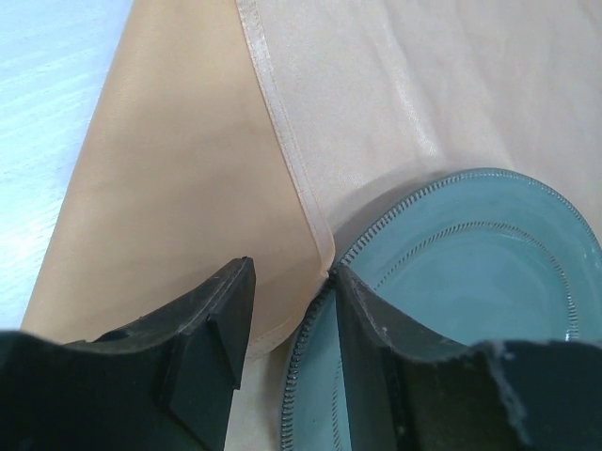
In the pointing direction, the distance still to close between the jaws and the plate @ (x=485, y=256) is 1.2 in.
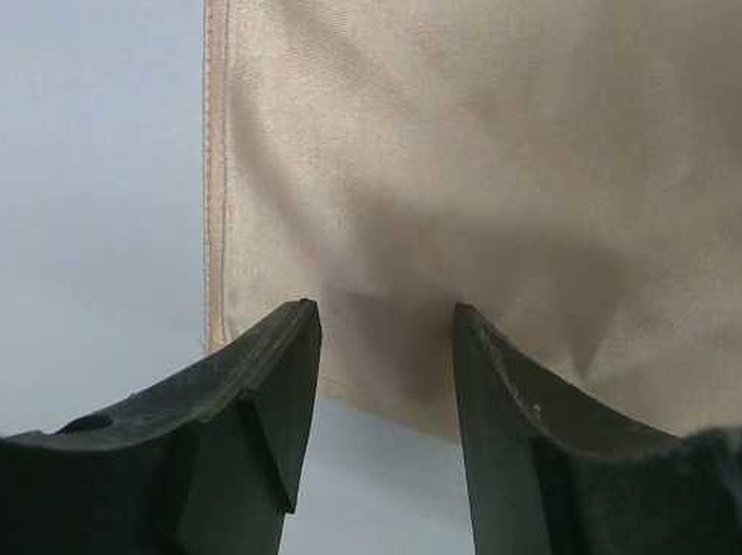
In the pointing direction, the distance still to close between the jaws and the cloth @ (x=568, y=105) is 0.9 in.
